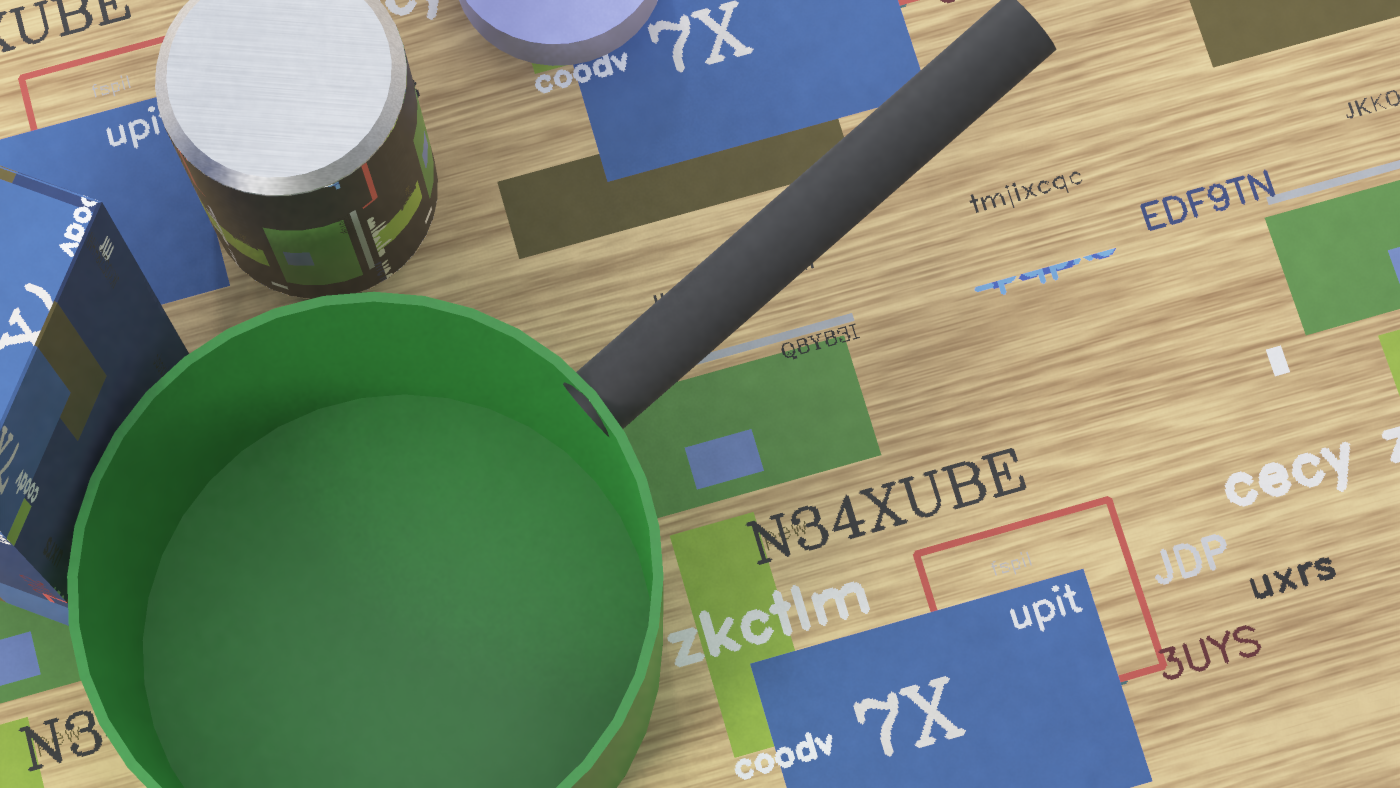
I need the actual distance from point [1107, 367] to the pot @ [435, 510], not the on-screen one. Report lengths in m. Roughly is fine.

0.22 meters.

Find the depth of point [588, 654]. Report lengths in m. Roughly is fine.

1.03 meters.

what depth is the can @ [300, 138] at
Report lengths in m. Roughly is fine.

0.96 meters.

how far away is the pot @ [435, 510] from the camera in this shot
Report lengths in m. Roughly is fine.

1.04 meters.

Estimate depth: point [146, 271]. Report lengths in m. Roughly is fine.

1.07 meters.

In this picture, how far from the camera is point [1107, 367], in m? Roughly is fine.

1.06 meters.

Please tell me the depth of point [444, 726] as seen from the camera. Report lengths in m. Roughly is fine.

1.02 meters.

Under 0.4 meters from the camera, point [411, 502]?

No.

